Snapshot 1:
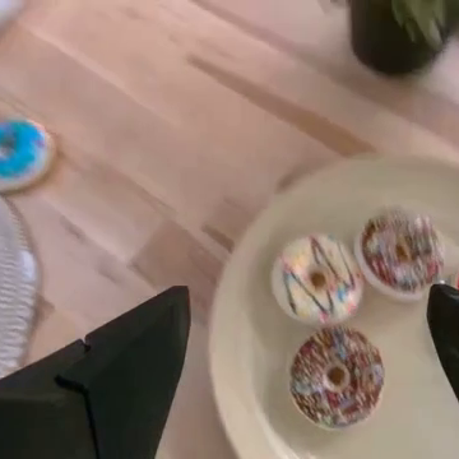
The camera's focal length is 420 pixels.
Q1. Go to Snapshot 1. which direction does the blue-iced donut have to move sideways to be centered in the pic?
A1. right

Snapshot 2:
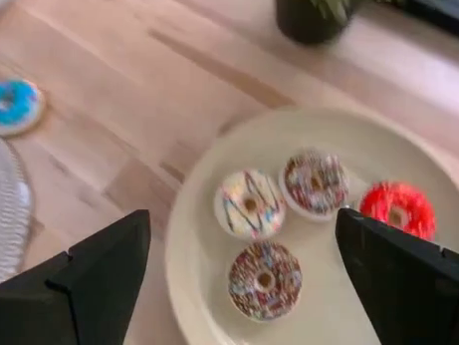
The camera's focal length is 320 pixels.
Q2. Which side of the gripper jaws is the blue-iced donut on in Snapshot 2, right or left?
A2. left

